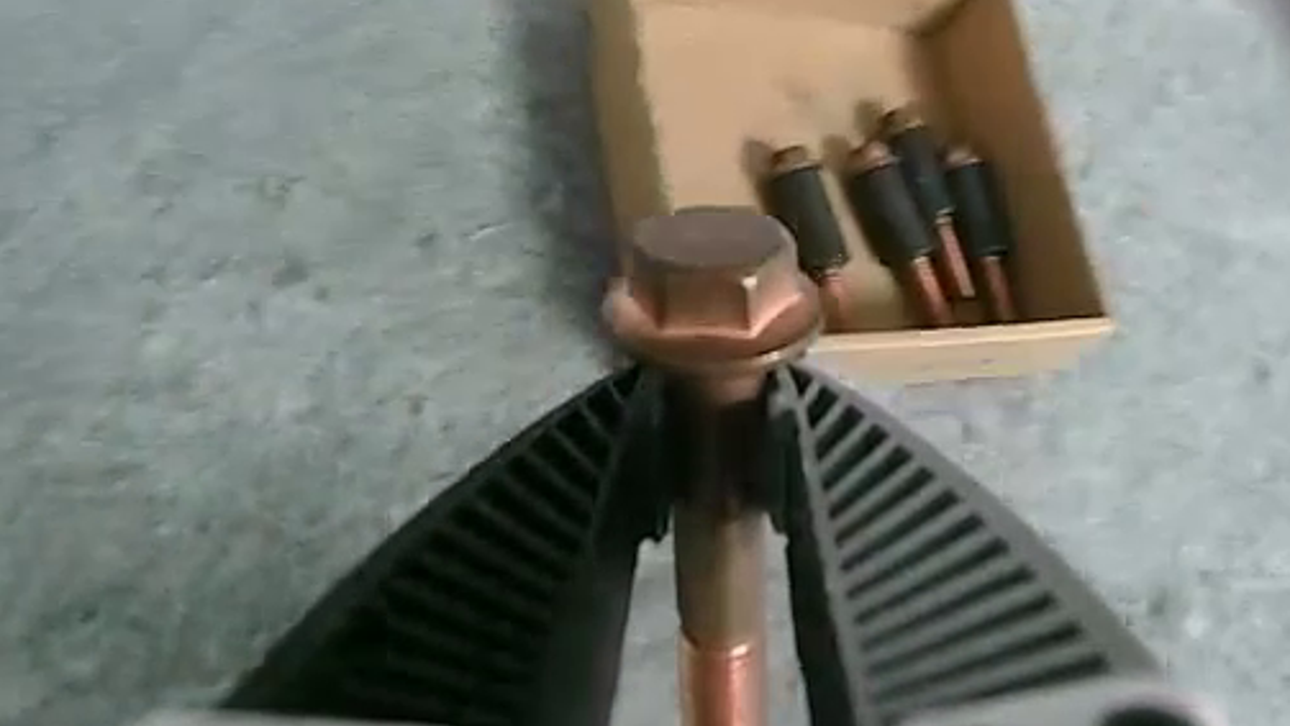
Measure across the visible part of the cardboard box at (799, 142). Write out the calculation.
Physical size ≈ 16.4 cm
Edge pixels: (599, 114), (1063, 180)
Size in the image = √((1063 - 599)² + (180 - 114)²) = 469 px
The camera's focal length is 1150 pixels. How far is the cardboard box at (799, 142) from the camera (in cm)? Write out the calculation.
Distance = focal length × physical size / size in the image = 1150 × 16.4 / 469 = 40.2 cm
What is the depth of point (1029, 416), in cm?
41.4
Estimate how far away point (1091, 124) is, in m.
0.496
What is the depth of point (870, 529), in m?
0.096
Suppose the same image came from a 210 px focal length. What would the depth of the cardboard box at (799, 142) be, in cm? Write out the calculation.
Distance = focal length × physical size / size in the image = 210 × 16.4 / 469 = 7.3 cm
